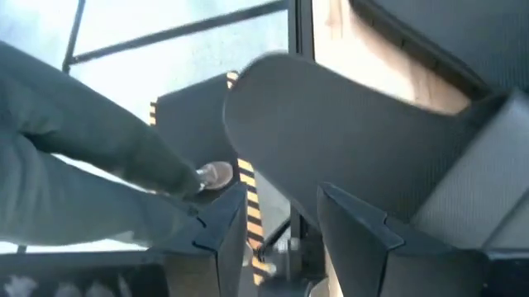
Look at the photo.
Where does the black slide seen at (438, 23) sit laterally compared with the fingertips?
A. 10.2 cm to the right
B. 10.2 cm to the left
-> A
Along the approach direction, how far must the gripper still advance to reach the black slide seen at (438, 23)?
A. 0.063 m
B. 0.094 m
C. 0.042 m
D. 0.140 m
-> B
